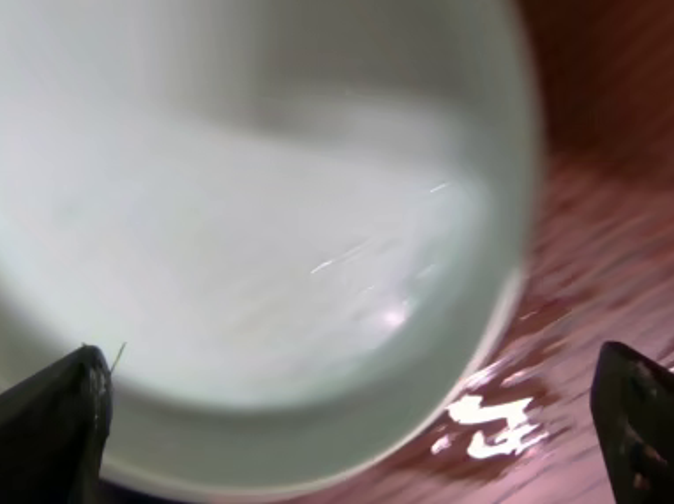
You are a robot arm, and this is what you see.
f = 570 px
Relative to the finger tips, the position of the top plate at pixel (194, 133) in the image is higher.
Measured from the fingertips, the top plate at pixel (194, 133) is 9 cm away.
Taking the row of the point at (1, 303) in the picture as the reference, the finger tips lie below it.
